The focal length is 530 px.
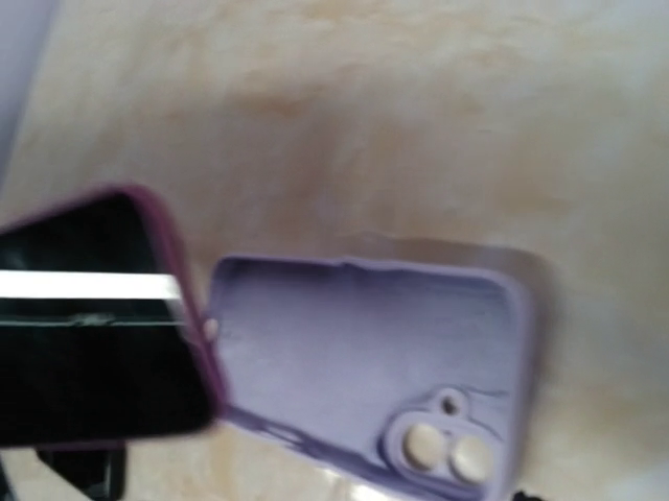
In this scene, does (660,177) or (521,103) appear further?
(521,103)

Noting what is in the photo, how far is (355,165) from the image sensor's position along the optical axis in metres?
0.21

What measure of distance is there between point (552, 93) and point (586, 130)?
0.02 meters

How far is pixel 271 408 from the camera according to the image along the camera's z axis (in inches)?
8.75

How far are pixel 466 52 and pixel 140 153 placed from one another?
0.24 metres

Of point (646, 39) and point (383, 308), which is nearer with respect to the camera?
point (646, 39)

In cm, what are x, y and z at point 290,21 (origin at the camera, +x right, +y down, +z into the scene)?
(-2.0, -11.8, 26.1)

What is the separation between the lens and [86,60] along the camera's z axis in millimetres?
466

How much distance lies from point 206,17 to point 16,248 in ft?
0.78

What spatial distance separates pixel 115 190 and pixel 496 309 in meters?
0.12

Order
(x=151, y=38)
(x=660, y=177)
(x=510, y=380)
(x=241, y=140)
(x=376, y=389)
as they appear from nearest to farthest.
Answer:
(x=660, y=177)
(x=510, y=380)
(x=376, y=389)
(x=241, y=140)
(x=151, y=38)

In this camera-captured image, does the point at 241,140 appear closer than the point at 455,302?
No

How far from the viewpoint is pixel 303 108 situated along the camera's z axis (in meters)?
0.24

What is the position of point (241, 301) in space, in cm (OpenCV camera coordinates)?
(-4.1, 2.3, 24.7)

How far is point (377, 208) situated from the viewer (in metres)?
0.20

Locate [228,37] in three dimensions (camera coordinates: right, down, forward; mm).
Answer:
(-59, -126, 298)

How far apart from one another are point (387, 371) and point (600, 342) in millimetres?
75

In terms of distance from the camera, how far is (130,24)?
40.8cm

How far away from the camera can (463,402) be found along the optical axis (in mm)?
165

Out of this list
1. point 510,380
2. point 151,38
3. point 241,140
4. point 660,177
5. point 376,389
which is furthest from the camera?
point 151,38

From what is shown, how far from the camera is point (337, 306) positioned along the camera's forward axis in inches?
8.18

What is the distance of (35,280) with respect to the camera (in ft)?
0.46

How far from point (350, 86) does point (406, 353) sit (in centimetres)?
11.6
